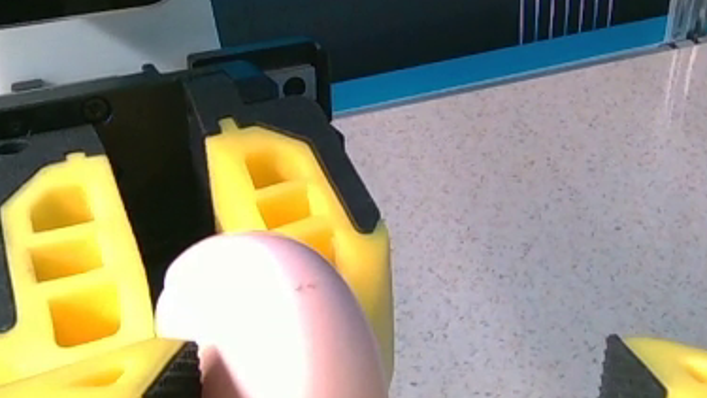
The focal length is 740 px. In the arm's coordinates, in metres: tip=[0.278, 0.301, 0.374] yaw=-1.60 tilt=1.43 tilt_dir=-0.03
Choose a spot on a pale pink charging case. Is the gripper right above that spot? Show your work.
Pale pink charging case: pixel (285, 395)
Where the gripper would land: (402, 375)
Offset right in the image ≈ -0.014 m
Offset up in the image ≈ -0.004 m
Image right, in the arm's axes = (cos(yaw), sin(yaw)) = (cos(-1.60), sin(-1.60)) = (-0.029, -1.000)
Image up, in the arm's axes = (-sin(yaw), cos(yaw)) = (1.000, -0.029)
Move = offset right × image right + offset up × image up = -0.014 × (-0.029, -1.000) + (-0.004) × (1.000, -0.029) = (-0.004, 0.014) m
Goal = tip + move = (0.278, 0.301) + (-0.004, 0.014) = (0.274, 0.315) m
Distance to move = √((-0.004)² + 0.014²) = 0.015 m
Lined up (within 0.02 m)? 0.015 < 0.02, so yes
